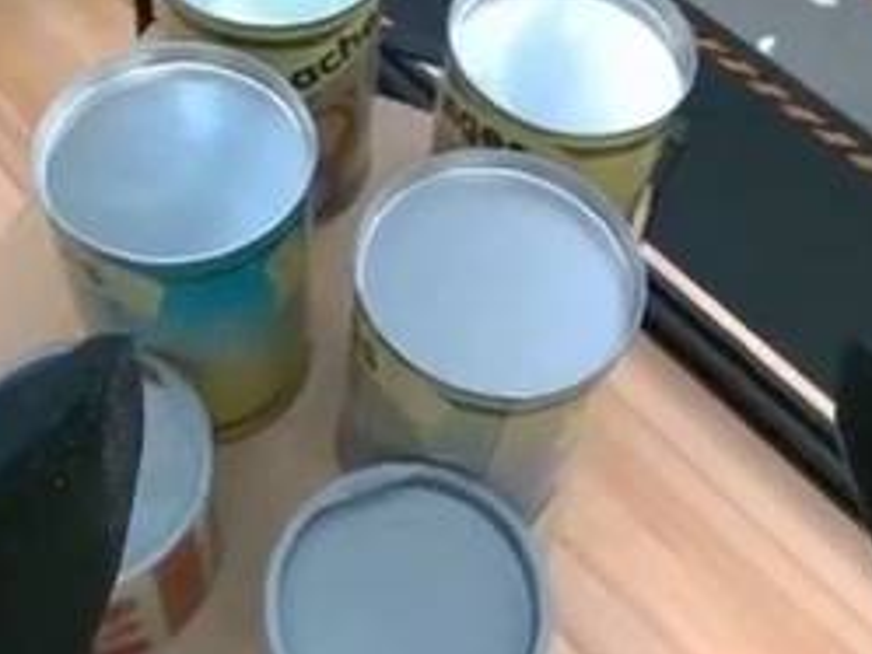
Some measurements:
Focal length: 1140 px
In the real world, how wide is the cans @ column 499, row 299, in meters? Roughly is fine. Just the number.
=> 0.06
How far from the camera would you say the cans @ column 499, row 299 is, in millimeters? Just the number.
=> 261
